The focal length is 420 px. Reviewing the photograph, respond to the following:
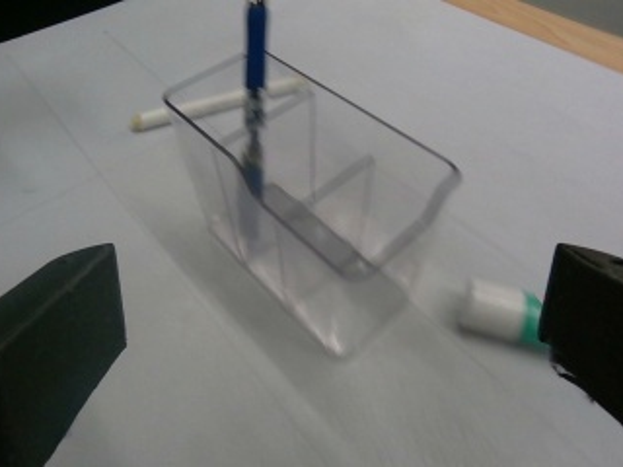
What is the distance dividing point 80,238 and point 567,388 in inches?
11.65

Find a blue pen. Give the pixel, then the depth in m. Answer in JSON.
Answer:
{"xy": [256, 59], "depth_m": 0.212}

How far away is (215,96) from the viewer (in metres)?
0.216

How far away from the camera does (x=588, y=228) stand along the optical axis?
27.5 cm

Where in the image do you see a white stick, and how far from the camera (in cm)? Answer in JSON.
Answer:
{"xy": [172, 115], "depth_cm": 19.7}

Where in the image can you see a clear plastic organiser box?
(318, 228)

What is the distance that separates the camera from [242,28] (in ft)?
1.406

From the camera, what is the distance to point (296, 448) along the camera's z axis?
0.655 feet

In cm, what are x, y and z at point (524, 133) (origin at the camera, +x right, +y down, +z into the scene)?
(16.2, -7.7, 32.9)

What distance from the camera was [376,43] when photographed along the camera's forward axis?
408mm

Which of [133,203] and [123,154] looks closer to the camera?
[133,203]

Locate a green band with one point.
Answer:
(532,320)

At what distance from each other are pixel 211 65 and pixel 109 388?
0.296 metres

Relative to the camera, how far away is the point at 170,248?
26.8cm

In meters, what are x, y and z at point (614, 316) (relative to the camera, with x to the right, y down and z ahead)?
(0.051, 0.014, 0.074)

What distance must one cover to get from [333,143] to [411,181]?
4.9 cm

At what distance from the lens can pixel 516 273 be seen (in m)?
0.256

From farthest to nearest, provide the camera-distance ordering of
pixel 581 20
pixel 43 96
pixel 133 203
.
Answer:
pixel 581 20
pixel 43 96
pixel 133 203

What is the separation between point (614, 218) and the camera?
0.280 meters

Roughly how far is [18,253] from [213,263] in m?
0.130

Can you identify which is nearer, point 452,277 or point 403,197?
point 403,197
